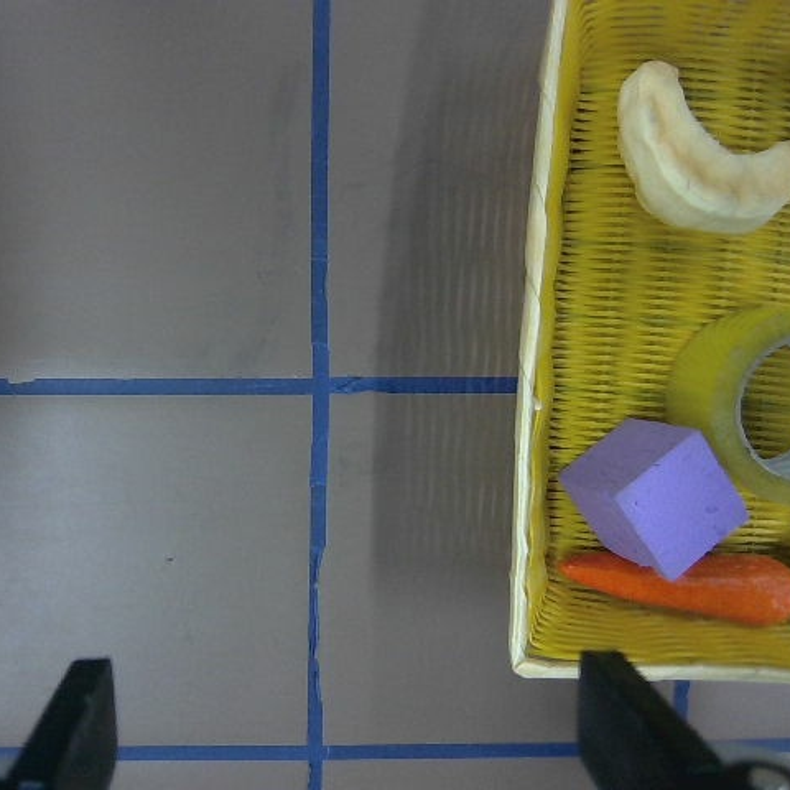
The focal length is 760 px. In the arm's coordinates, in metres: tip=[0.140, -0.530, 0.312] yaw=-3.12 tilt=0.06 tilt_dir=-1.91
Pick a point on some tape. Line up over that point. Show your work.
Tape: at (715, 369)
Going straight down, the gripper lands at: (298, 468)
Gap right in the image ≈ 0.230 m
Gap up in the image ≈ 0.057 m
Image right, in the arm's axes = (cos(yaw), sin(yaw)) = (cos(-3.12), sin(-3.12)) = (-1.000, -0.022)
Image up, in the arm's axes = (-sin(yaw), cos(yaw)) = (0.022, -1.000)
Move = gap right × image right + gap up × image up = 0.230 × (-1.000, -0.022) + 0.057 × (0.022, -1.000) = (-0.229, -0.062) m
New position = tip + move = (0.140, -0.530) + (-0.229, -0.062) = (-0.089, -0.592) m
Distance to move = √((-0.229)² + (-0.062)²) = 0.237 m
Lined up before the move (within 0.02 m)? 0.237 ≥ 0.02, so no
